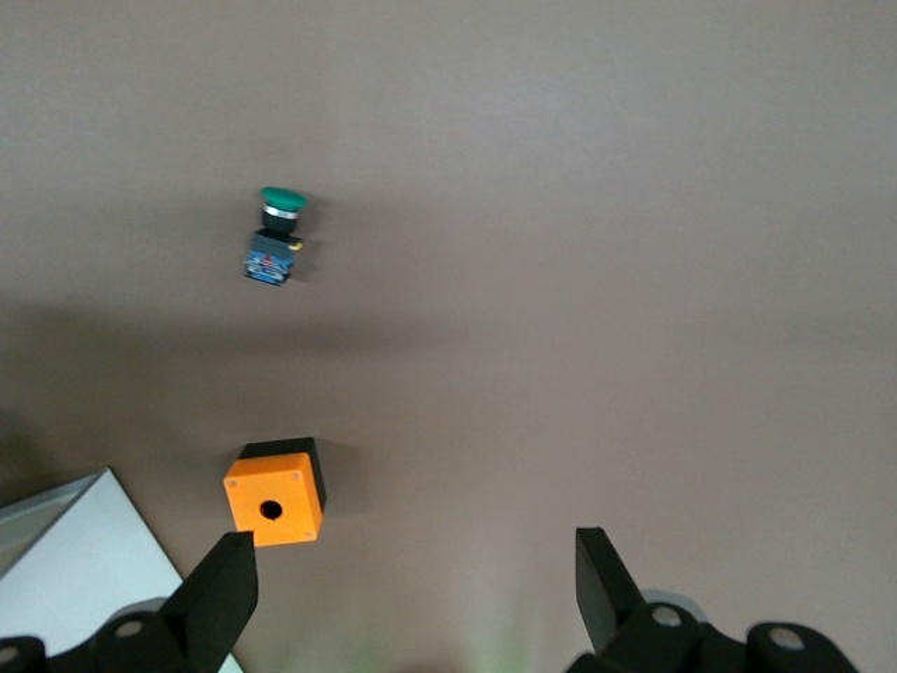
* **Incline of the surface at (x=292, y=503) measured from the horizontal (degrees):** 1
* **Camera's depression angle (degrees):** 71
